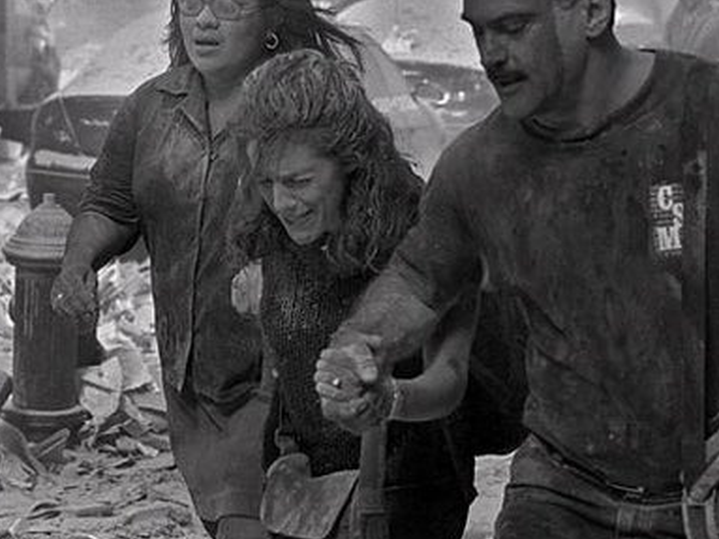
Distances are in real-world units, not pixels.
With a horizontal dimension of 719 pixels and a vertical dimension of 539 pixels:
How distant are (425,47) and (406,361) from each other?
38.3 feet

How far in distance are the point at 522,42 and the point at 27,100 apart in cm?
1869

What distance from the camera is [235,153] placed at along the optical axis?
4.38 m

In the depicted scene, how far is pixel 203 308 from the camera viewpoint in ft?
14.7

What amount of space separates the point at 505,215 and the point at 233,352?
1.12 meters

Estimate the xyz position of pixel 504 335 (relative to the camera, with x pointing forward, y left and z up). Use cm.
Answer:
(382, -27, -12)

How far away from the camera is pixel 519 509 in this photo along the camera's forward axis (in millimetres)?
3593

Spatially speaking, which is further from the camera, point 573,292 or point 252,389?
point 252,389

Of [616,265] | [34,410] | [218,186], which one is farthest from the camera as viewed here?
[34,410]

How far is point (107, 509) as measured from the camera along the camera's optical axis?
7.52 meters

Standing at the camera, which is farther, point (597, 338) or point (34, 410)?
point (34, 410)

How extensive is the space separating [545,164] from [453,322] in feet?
1.37

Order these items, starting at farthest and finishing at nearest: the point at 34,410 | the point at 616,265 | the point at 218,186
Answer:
the point at 34,410 → the point at 218,186 → the point at 616,265

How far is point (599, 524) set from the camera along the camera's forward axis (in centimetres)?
348

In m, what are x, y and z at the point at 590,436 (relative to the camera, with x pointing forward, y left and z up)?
(3.47, -0.40, -0.29)

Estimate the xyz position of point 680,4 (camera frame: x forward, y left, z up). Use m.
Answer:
(18.42, -2.92, 2.41)

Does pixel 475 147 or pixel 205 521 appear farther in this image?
pixel 205 521

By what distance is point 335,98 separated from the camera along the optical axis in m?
3.76

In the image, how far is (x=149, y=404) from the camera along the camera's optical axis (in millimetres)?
8999

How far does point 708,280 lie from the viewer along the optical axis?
3.37m

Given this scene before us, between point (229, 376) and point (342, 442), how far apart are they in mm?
618

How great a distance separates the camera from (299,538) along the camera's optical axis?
3829 mm

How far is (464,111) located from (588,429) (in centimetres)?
1109
